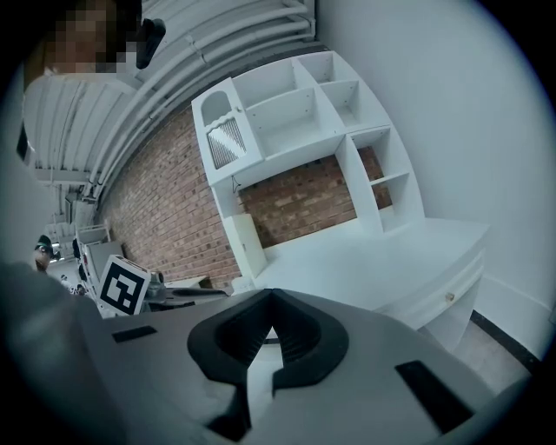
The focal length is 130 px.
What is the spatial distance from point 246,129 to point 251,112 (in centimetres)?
14.3

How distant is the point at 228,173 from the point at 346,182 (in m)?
0.653

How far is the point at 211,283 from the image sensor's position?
3.287ft

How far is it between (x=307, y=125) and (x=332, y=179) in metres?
0.386

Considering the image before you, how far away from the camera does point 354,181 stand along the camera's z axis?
1.975ft

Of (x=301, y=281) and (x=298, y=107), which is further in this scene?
(x=298, y=107)

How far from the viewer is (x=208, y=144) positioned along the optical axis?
57.6 centimetres

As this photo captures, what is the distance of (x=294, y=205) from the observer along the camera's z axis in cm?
84.6

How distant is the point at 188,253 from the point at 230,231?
738mm

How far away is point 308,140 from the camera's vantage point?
2.381 feet

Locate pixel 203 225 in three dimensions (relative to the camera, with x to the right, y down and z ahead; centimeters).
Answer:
(-58.9, 2.3, 95.9)

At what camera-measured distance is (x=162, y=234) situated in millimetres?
1041

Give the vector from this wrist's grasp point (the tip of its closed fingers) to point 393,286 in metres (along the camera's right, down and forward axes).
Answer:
(0.274, 0.095, 0.122)

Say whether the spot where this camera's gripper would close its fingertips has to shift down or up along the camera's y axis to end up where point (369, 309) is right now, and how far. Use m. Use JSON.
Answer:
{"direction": "down", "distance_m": 0.125}

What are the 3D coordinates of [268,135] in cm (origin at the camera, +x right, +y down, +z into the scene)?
(-6.0, -56.7, 75.8)

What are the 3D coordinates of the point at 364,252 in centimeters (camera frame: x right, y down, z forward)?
(33.4, 11.6, 44.8)

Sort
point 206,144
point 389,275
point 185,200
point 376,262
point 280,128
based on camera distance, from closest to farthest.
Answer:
point 389,275 < point 376,262 < point 206,144 < point 280,128 < point 185,200

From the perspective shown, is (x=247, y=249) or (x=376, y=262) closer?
(x=376, y=262)

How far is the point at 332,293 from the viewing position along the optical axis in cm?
31.0

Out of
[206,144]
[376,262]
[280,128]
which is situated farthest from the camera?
[280,128]

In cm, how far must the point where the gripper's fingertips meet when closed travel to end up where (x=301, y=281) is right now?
37.2

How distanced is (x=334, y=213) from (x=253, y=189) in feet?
1.844

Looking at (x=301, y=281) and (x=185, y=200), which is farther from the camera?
(x=185, y=200)

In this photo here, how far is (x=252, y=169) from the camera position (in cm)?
59.0

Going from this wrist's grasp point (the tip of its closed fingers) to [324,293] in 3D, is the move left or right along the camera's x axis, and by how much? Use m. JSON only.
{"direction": "right", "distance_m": 0.134}

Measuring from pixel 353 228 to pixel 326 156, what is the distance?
18.33 inches

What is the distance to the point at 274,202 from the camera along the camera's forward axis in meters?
0.864
